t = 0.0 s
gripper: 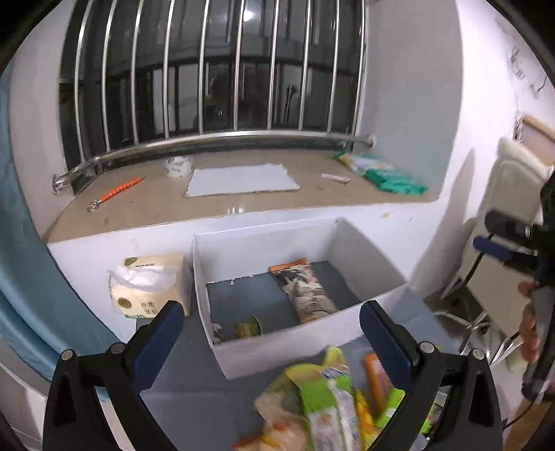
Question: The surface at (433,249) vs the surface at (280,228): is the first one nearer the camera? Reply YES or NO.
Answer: NO

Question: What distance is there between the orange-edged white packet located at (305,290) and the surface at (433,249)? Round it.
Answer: 75 centimetres

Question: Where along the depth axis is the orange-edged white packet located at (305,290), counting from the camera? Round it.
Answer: 36 centimetres

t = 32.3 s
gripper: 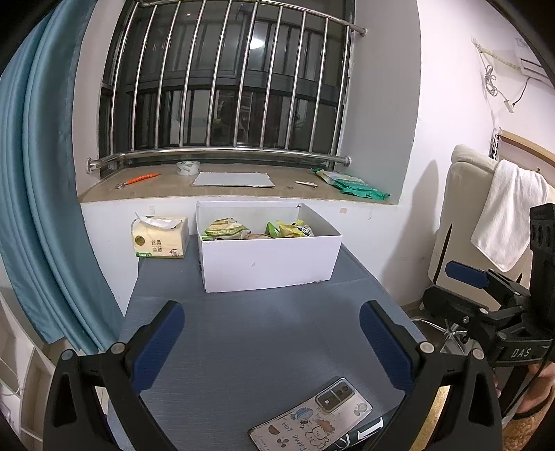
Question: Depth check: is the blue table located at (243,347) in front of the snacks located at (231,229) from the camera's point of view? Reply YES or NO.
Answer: YES

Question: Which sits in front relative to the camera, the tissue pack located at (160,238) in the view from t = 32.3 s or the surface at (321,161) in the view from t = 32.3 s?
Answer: the tissue pack located at (160,238) in the view from t = 32.3 s

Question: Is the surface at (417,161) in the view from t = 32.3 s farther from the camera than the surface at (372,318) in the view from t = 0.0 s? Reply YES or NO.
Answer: YES

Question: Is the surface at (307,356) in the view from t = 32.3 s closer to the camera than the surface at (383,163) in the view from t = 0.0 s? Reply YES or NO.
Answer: YES

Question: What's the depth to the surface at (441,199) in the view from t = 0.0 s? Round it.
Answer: 57 centimetres

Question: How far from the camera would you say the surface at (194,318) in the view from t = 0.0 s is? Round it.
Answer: 34 centimetres

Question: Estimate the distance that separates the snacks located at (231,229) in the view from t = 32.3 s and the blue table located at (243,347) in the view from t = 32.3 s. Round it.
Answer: 21 centimetres

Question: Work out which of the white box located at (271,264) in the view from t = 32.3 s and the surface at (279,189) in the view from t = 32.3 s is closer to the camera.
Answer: the white box located at (271,264) in the view from t = 32.3 s

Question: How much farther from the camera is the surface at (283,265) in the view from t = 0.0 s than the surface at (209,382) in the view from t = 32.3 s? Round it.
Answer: 18 centimetres

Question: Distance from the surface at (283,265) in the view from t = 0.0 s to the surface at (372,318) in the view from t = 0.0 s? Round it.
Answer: 34 centimetres

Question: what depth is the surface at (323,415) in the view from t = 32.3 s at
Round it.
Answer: 20 centimetres

